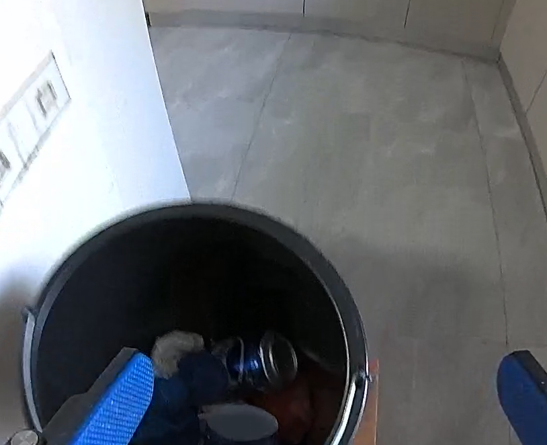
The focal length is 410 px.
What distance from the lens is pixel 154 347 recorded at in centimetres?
39.4

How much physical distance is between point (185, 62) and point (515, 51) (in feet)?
4.215

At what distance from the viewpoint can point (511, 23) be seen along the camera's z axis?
4.242ft

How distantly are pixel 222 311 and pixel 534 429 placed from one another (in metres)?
0.344

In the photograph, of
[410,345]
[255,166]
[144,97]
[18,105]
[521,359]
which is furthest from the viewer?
[255,166]

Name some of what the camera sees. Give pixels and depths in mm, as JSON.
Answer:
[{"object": "shiny blue can", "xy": [262, 357], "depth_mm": 357}, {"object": "blue cloth", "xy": [180, 402], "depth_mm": 353}, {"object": "pale crumpled wad", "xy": [177, 347], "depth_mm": 401}]

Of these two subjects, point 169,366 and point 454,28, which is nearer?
point 169,366

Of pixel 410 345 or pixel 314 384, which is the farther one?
pixel 410 345

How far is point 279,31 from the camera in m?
1.635

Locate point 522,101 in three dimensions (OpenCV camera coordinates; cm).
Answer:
(86.9, -44.1, 122.8)

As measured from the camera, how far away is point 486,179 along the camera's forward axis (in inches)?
45.01

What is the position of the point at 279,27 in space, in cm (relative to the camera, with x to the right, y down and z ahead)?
(0.6, -83.4, 163.6)

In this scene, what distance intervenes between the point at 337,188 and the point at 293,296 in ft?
2.754

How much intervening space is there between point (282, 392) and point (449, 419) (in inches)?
23.81

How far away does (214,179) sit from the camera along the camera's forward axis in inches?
46.08

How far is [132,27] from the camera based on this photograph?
0.544 metres

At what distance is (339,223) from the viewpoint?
1070 millimetres

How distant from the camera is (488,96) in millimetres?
1385
